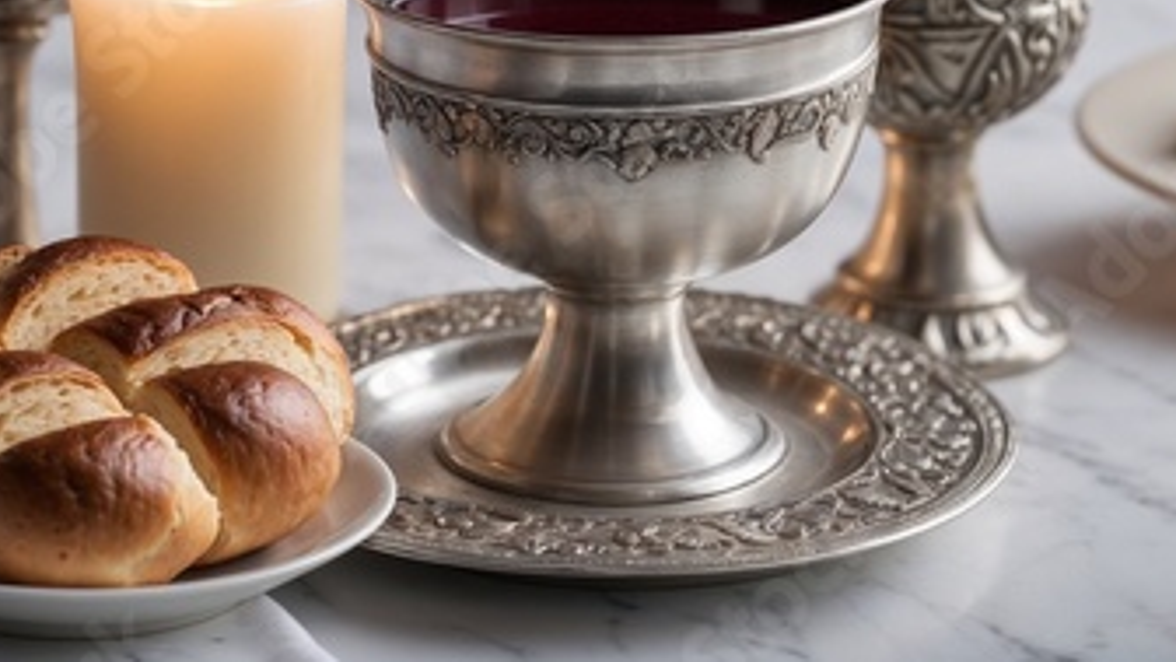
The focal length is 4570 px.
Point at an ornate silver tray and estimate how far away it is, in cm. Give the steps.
Pixel: (764, 355)
Opposite edges: (358, 432), (1009, 453)
Span in the image = √((1009 − 358)² + (453 − 432)²) = 651 px
Actual span ≈ 16.7 cm
Depth = focal length × actual span ÷ span in the image = 4570 × 16.7 ÷ 651 = 117.2 cm
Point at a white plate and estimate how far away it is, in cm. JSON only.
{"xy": [75, 604], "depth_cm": 103.0}
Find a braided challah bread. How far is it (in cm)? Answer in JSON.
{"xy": [71, 415], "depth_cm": 104.8}
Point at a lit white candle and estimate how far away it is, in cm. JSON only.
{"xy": [215, 96], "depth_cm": 119.1}
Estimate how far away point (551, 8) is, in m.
1.157
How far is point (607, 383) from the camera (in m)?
1.149
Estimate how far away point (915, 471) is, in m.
1.143
